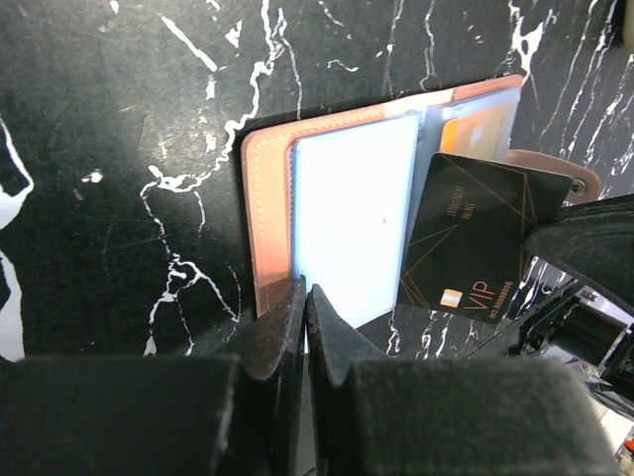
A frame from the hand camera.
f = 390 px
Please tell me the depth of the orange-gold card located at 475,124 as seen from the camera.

Its depth is about 16.8 cm.

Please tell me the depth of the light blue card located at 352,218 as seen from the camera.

Its depth is about 15.0 cm.

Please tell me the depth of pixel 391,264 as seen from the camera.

Its depth is about 17.9 cm.

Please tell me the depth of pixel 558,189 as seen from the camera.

Its depth is about 15.3 cm.

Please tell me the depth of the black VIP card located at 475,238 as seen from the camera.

Its depth is about 17.3 cm.

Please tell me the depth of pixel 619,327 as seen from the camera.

Its depth is about 42.0 cm.

